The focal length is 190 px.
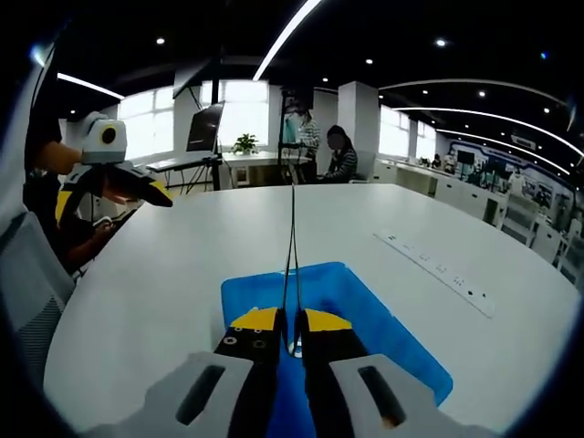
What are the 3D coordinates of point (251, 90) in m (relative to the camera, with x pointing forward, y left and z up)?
(3.582, 0.957, 3.040)

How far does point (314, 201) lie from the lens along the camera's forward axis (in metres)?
0.573

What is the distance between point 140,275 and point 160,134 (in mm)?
4670

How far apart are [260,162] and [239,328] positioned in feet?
6.904

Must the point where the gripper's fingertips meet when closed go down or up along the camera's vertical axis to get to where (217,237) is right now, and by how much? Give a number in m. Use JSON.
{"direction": "up", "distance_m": 0.035}

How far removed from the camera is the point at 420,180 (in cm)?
263.0

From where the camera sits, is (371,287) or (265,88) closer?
(371,287)

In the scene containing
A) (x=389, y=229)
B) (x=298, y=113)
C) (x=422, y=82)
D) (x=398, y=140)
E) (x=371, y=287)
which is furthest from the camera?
(x=398, y=140)

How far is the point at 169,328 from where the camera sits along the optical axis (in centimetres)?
14.7

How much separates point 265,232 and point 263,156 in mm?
2133

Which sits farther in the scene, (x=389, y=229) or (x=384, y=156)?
(x=384, y=156)

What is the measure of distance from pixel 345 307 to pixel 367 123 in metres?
4.514

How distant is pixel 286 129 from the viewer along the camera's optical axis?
174.5cm

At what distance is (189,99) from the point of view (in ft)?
10.624

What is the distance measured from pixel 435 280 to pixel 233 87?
4.760 m

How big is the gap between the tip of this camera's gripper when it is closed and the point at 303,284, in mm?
59

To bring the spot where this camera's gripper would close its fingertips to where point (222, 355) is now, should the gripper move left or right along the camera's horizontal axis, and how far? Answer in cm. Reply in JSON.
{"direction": "left", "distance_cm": 3.1}

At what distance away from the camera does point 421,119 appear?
4609 millimetres

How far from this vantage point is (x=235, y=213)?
1.499ft

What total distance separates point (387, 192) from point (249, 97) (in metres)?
4.207

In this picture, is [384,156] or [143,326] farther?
[384,156]

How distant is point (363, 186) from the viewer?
0.820 meters

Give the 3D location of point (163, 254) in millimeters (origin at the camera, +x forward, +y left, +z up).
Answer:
(271, 219, -52)

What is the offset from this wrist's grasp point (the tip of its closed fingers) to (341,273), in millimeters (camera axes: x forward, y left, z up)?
(59, -45, 12)

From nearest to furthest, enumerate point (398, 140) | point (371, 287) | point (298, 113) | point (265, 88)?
point (371, 287)
point (298, 113)
point (265, 88)
point (398, 140)

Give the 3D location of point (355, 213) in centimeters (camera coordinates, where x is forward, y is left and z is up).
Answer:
(49.3, -16.5, 2.7)

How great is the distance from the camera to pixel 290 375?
0.121m
